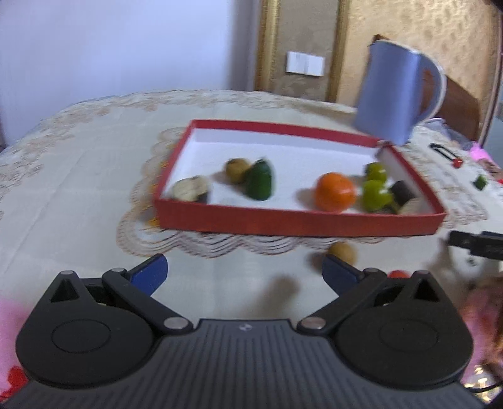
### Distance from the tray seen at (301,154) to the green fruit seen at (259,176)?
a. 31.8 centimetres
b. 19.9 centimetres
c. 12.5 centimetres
c

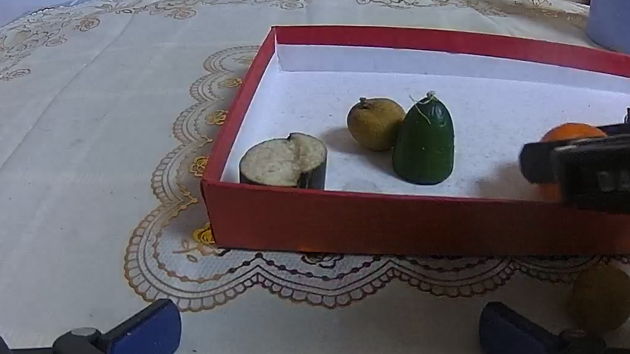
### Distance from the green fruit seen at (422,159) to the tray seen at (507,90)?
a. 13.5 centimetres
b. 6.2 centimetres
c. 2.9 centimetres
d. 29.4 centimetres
a

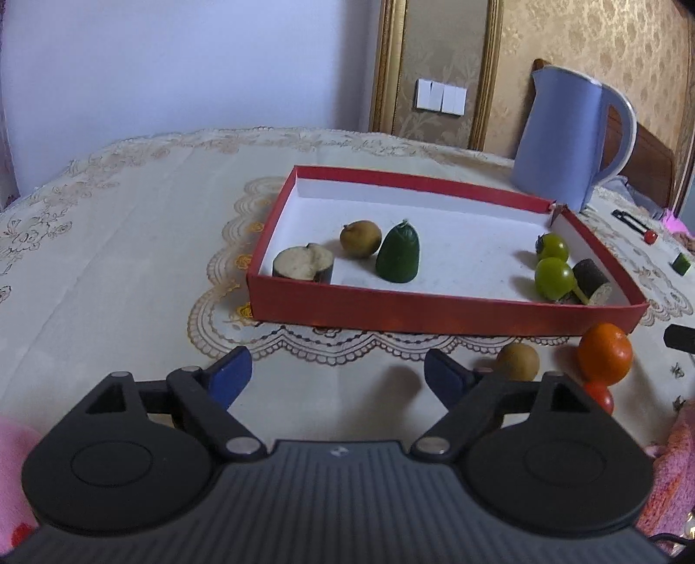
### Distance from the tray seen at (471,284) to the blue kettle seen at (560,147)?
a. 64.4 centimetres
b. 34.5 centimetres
b

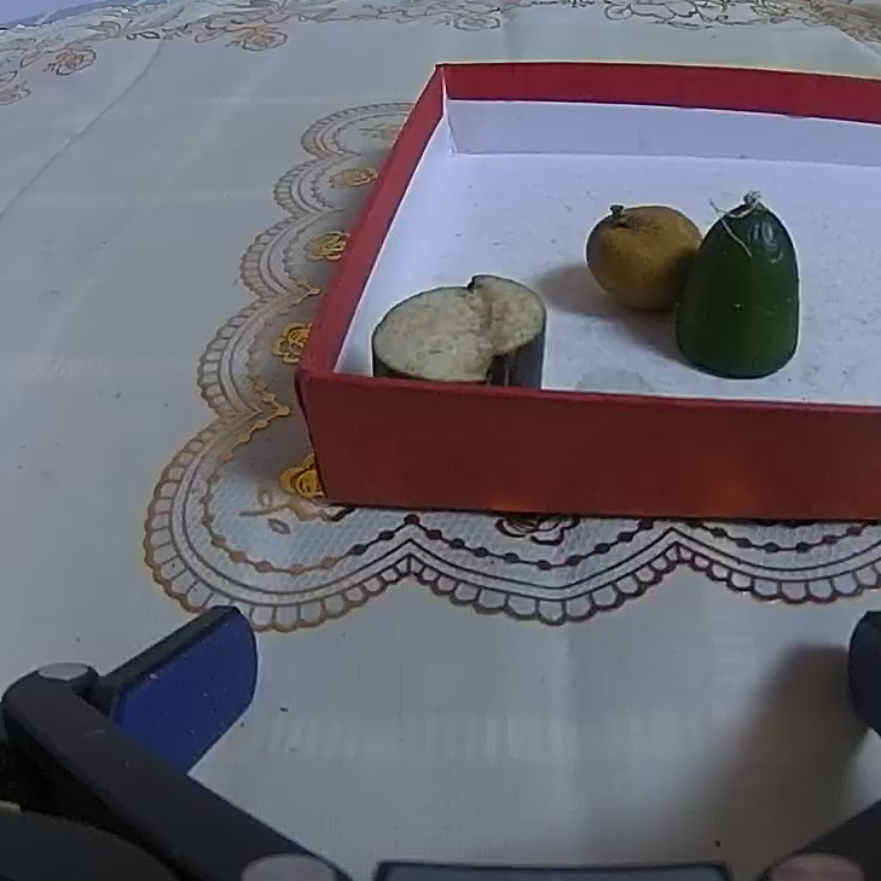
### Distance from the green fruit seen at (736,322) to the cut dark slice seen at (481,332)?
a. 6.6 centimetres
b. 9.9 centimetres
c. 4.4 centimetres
a

